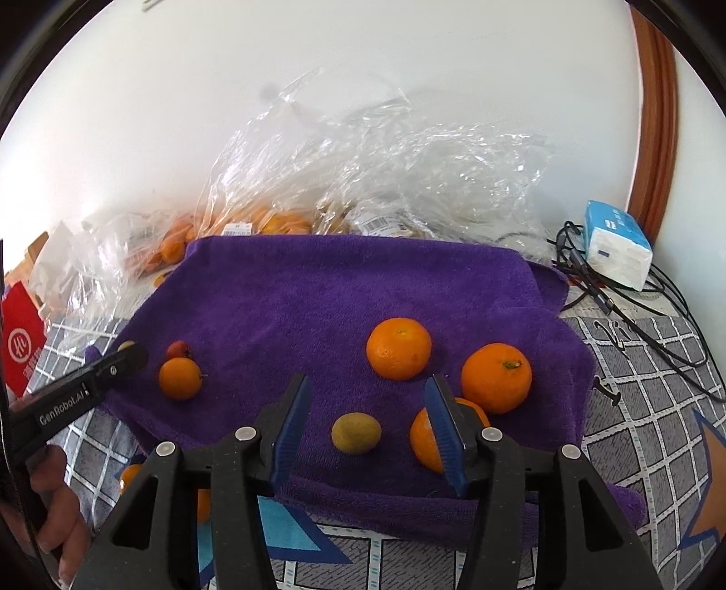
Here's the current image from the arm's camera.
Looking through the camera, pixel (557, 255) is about 28 centimeters away.
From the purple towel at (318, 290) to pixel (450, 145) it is 20 centimeters.
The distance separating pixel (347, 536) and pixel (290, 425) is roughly 8 centimeters.
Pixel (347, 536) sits 11 centimeters from the camera.
